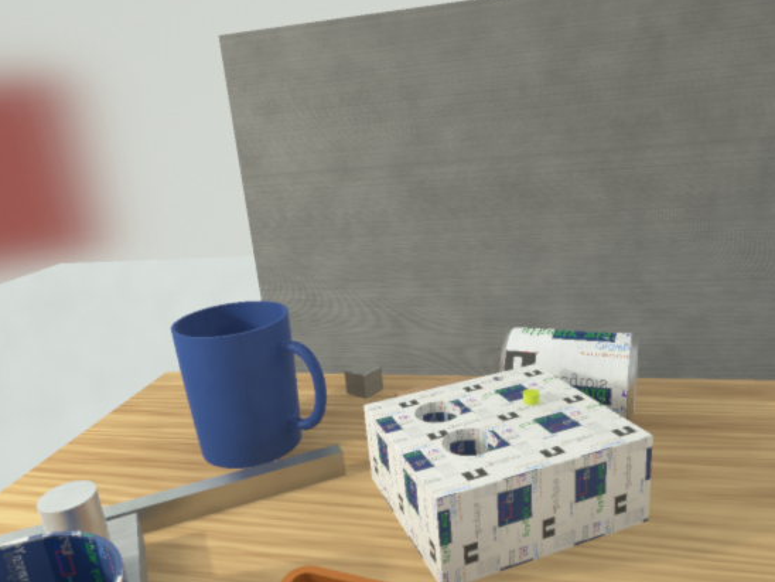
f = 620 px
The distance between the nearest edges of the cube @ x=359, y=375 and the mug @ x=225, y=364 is 0.071 m.
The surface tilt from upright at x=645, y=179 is 0 deg.
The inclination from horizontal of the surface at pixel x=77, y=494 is 0 deg.
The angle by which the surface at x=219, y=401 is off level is 88 deg.
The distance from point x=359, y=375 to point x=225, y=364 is 0.167 m.
